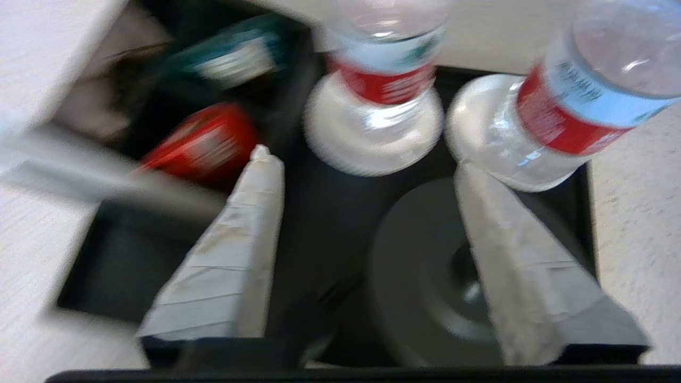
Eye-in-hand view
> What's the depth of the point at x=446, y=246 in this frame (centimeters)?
19.5 cm
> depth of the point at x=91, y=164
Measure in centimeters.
16.4 cm
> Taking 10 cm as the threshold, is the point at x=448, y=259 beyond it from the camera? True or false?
true
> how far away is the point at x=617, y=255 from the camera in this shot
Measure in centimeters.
21.7 cm
